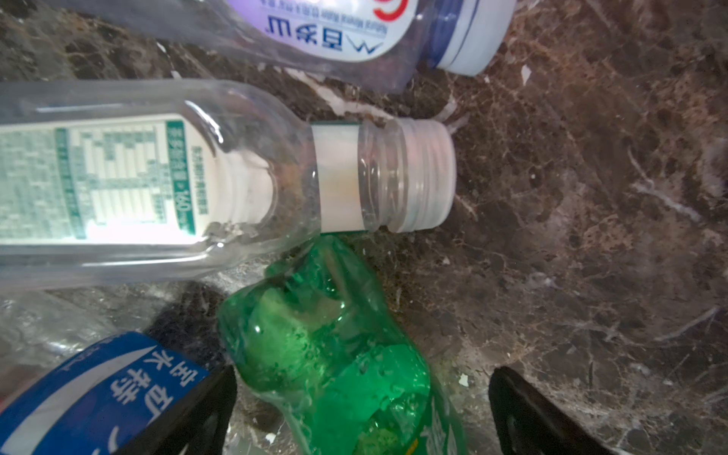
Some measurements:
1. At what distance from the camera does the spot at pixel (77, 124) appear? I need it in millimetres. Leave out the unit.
64
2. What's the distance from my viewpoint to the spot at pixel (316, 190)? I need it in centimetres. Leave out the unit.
8.3
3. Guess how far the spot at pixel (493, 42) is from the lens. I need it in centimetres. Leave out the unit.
9.0
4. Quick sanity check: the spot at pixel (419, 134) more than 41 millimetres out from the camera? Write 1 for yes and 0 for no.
1
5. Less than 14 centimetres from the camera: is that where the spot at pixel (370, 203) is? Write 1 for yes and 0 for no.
1
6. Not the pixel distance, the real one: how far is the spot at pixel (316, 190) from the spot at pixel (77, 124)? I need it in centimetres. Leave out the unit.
6.1
